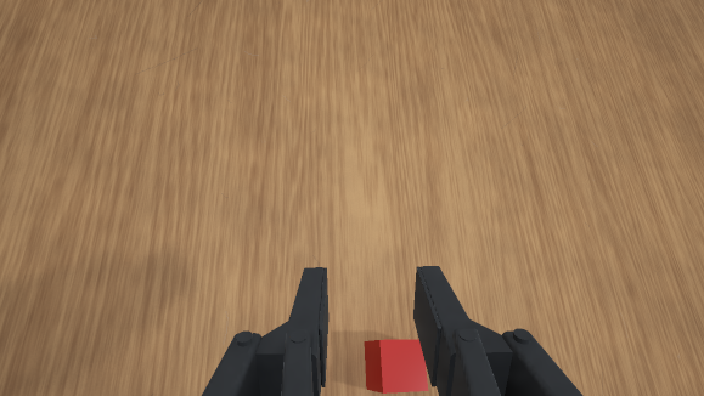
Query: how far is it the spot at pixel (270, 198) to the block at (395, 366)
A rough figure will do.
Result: 14cm
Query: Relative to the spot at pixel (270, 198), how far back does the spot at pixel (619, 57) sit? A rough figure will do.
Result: 21cm
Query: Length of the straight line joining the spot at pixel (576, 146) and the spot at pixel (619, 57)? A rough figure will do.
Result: 18cm
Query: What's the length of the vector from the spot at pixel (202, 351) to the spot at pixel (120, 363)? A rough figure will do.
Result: 4cm
